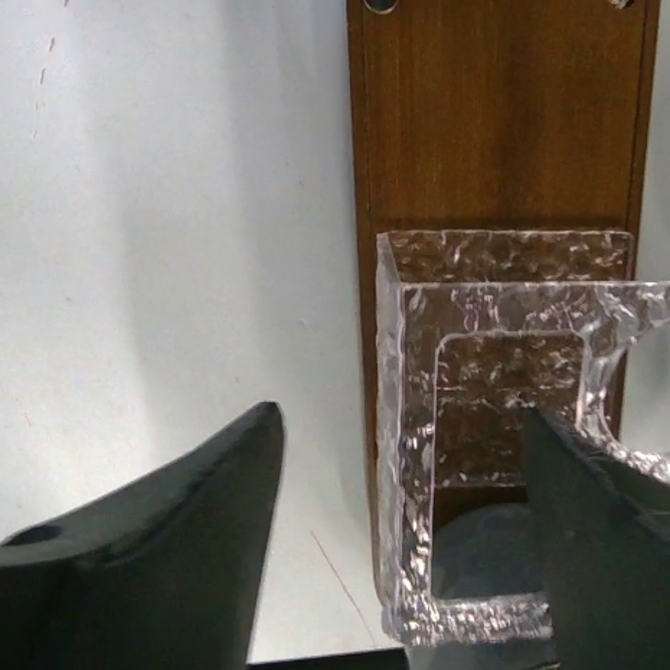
Ignoring left-right and up-down, how far ahead of the fingers along the tool axis is the dark brown wood-grain board @ (497, 130)? Use cm.
Answer:
10.7
How far do I need to slide sideways to line up with the dark brown wood-grain board @ (497, 130)? Use cm.
Answer:
3.2 to the right
